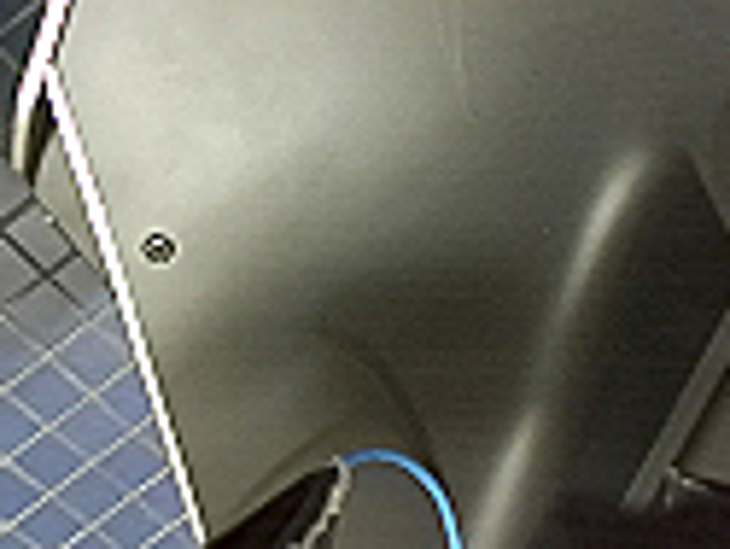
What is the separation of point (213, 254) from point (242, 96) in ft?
0.165

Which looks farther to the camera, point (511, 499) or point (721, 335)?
point (511, 499)

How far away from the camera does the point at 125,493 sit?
53.6 cm

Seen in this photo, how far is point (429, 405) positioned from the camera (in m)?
0.187

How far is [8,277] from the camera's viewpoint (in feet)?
1.541

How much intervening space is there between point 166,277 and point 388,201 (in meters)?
0.076

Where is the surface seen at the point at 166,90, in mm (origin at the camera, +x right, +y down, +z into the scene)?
(-60, -56, 164)

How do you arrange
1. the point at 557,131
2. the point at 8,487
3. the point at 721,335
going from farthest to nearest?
the point at 8,487, the point at 557,131, the point at 721,335

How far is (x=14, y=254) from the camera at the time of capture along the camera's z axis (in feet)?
1.527

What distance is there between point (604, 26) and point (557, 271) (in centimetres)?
9.0

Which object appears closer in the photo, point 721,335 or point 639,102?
point 721,335

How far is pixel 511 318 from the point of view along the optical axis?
0.189m

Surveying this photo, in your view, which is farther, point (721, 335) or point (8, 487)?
point (8, 487)

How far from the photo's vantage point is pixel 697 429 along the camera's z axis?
0.169 metres

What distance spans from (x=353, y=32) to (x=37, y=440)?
514 millimetres

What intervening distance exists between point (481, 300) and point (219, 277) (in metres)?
0.091

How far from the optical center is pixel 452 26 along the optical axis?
17.6cm

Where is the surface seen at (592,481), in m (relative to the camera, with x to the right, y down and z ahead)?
(0.080, 0.073, 0.176)

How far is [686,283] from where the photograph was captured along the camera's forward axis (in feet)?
0.552

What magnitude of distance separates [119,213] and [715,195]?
19.8 cm

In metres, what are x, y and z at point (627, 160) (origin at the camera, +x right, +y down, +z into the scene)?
(0.098, -0.043, 0.189)

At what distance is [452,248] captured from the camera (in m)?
0.184

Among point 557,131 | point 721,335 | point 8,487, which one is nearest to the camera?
point 721,335
